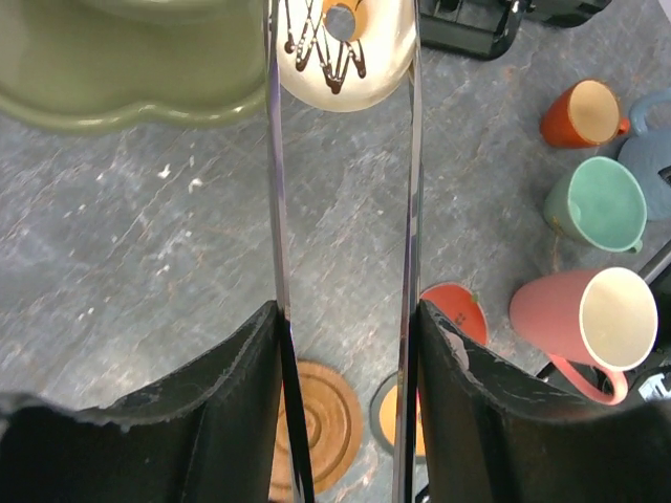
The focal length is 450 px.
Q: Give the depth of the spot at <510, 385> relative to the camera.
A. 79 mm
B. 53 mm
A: A
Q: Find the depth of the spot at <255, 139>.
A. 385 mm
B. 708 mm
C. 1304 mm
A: A
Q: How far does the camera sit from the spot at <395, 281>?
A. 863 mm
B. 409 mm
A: B
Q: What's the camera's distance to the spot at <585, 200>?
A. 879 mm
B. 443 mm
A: B
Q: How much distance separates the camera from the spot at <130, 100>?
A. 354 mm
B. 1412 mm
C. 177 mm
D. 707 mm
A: A
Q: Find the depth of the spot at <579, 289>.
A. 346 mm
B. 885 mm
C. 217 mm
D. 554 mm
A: A
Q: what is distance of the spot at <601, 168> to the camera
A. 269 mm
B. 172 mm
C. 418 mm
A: C
